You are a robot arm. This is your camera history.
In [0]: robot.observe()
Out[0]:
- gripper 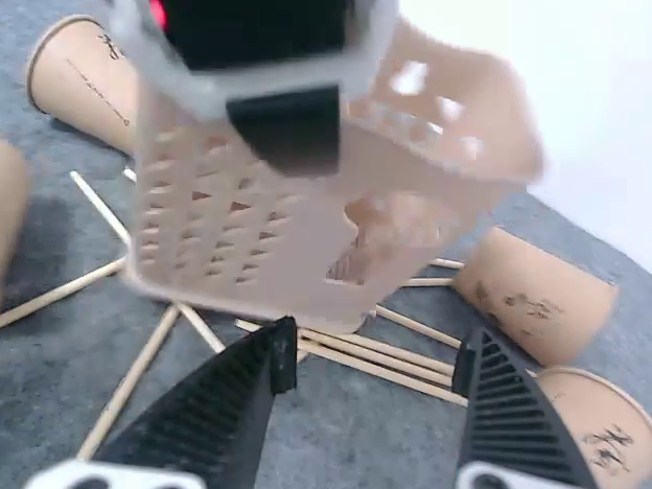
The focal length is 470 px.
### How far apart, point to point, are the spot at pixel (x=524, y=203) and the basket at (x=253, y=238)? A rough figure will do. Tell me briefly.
I'd say 376 millimeters.

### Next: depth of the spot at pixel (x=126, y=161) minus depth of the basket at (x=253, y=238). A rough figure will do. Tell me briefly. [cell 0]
Around 130 millimeters, I think.

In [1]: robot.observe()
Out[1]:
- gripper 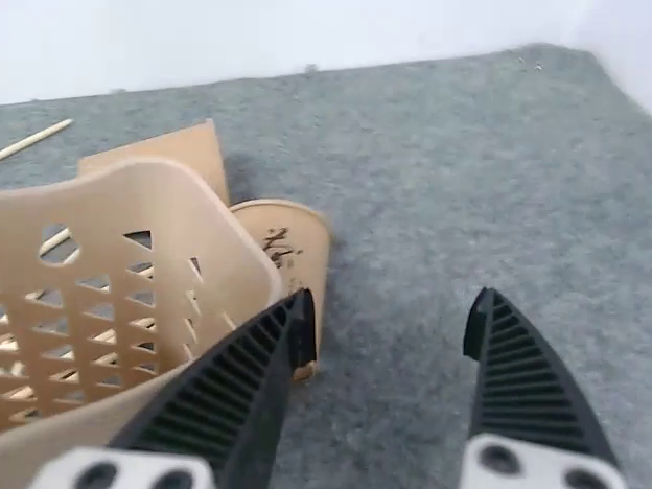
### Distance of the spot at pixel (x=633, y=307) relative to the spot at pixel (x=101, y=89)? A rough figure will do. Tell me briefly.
Straight line: 510 millimeters.

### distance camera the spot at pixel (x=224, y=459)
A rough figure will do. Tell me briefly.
Close to 85 millimeters.

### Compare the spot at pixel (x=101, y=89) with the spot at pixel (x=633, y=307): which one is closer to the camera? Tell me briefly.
The spot at pixel (x=633, y=307) is nearer.

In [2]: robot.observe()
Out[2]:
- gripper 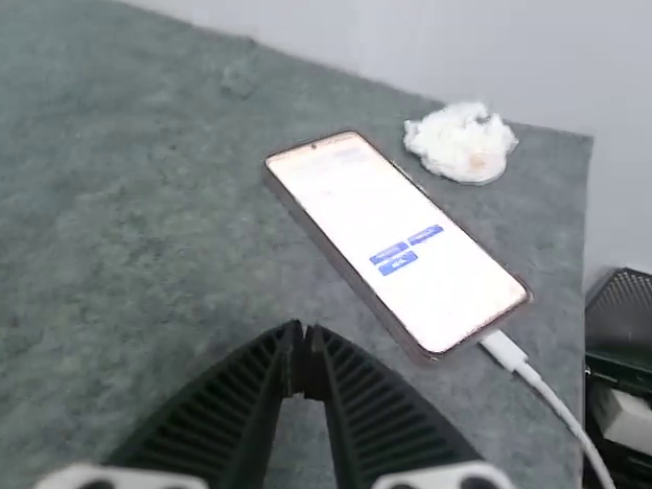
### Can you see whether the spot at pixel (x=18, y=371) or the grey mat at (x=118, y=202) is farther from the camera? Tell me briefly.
The grey mat at (x=118, y=202) lies farther out.

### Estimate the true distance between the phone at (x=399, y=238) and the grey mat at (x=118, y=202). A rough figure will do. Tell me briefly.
Around 151 millimeters, point to point.

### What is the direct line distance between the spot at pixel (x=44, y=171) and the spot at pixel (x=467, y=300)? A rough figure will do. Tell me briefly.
That's roughly 235 millimeters.

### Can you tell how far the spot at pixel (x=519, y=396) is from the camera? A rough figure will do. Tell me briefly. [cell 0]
97 millimeters or so.

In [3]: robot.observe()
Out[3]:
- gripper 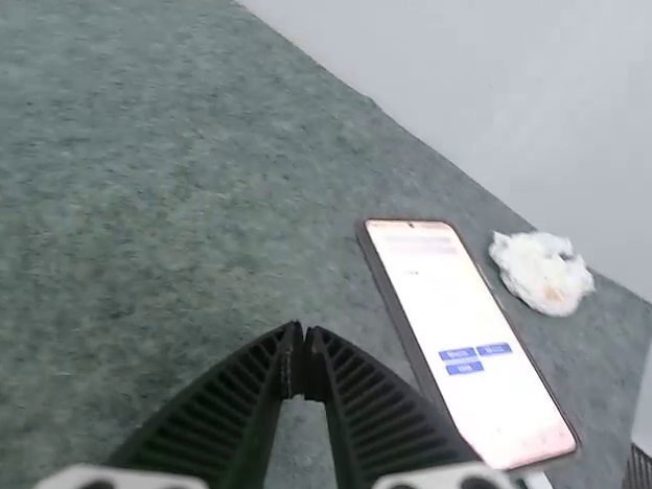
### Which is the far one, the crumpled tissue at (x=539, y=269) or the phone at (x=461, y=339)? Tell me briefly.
It's the crumpled tissue.

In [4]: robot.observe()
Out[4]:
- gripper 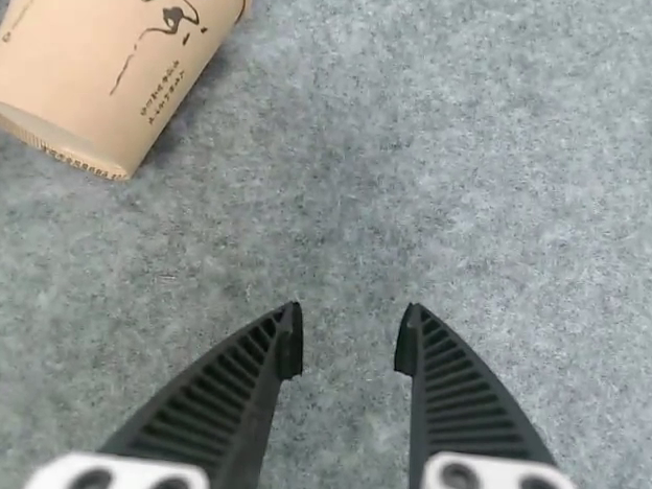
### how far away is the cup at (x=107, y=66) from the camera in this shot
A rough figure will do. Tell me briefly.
The camera is 150 millimeters from the cup at (x=107, y=66).

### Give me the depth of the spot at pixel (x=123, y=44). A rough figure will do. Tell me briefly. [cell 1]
Maybe 439 millimeters.

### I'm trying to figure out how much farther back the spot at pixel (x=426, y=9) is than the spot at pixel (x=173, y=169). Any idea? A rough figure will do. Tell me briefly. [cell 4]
Roughly 41 millimeters farther from the camera.

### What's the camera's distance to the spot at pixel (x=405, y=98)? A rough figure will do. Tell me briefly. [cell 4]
217 millimeters from the camera.

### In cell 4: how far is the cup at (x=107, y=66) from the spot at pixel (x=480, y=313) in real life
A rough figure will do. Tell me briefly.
Close to 157 millimeters.

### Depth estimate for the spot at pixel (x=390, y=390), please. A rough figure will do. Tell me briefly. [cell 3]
It's roughly 100 millimeters from the lens.

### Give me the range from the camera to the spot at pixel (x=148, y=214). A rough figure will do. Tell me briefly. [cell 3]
Approximately 243 millimeters.

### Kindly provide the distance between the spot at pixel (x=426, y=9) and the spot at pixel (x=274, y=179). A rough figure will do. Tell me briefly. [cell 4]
Close to 122 millimeters.

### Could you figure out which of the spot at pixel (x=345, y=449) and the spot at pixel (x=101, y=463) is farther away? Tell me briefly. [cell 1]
The spot at pixel (x=345, y=449) is the more distant one.

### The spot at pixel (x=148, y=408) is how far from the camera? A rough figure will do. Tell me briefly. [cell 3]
Its depth is about 187 millimeters.

